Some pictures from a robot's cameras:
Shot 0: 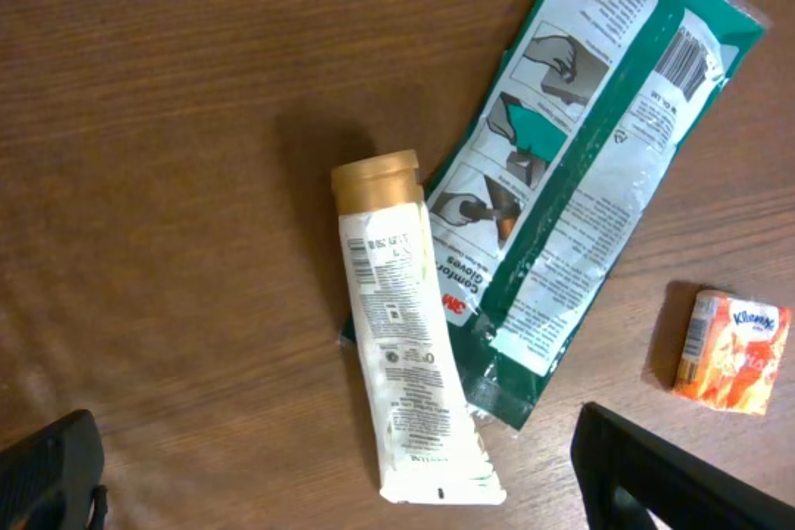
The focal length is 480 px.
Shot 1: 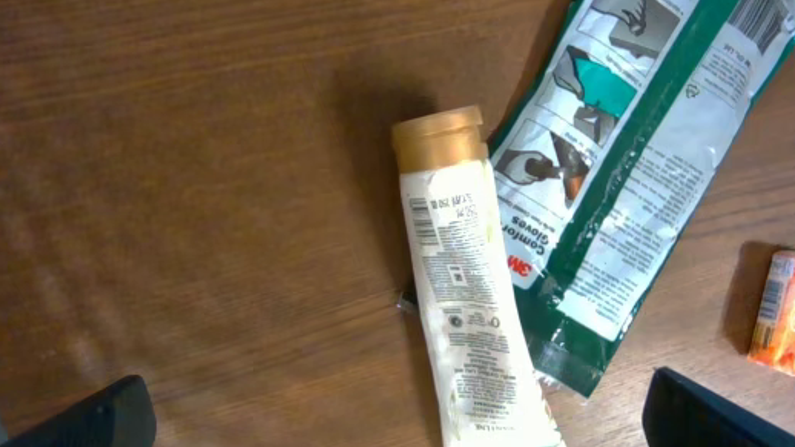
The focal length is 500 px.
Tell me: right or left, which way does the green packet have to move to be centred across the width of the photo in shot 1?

Left

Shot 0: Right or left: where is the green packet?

Right

